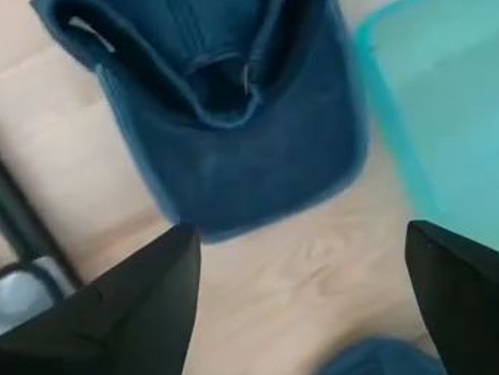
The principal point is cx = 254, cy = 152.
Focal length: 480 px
Work out the vector from the gripper's fingertips to the brim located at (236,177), giving x, y, z in cm along the camera axes x right, y down, z forward.
Answer:
(-2.2, -0.2, 20.8)
What are the components, in cm, of the vector that starts at the fingertips and ends at the hat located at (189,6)? Use camera axes x right, y down, z forward.
Answer:
(-4.9, -10.7, 17.6)
